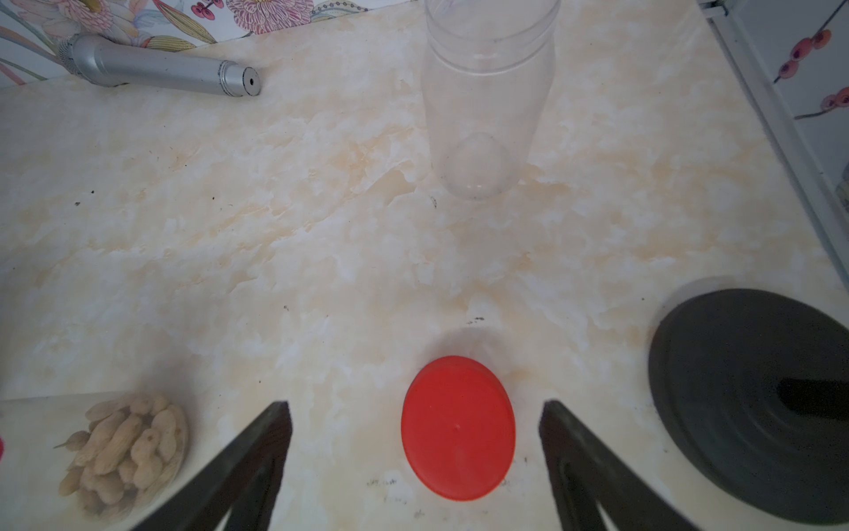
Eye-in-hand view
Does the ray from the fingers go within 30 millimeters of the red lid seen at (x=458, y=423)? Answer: no
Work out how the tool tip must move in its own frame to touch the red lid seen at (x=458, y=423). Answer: 24 millimeters to the right, 70 millimeters down, 50 millimeters forward
